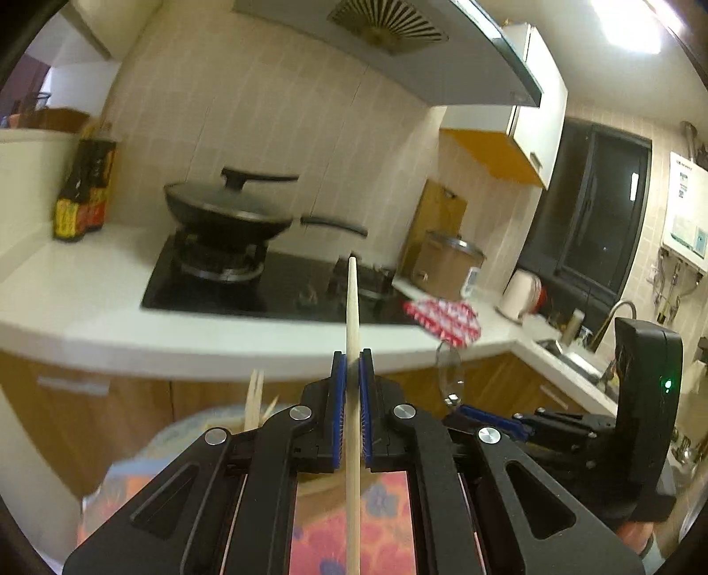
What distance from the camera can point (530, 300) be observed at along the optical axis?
1.062 meters

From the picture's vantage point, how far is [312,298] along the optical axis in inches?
20.66

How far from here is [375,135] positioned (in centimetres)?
89.5

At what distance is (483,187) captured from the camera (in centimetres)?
130.6

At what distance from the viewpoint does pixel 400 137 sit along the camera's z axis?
3.101 ft

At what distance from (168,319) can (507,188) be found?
5.164ft

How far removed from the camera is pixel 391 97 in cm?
84.2

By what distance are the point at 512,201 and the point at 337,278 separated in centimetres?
111.7

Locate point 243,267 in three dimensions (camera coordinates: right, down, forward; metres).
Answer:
(-0.247, -0.056, 0.568)

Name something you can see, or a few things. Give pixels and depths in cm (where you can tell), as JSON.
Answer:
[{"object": "clear spoon", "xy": [448, 372]}, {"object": "black stove", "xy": [248, 292], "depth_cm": 49.8}, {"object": "wooden chopstick", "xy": [353, 305]}]

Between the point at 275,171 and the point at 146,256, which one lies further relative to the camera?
the point at 275,171

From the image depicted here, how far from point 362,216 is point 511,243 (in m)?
0.896

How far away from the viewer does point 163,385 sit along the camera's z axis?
0.307 metres

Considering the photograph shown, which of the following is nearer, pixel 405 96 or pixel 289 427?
pixel 289 427

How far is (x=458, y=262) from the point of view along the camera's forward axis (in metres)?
0.951

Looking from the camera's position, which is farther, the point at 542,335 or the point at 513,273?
the point at 513,273

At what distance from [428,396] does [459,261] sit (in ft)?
1.653

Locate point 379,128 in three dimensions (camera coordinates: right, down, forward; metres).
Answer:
(0.096, -0.620, 0.889)
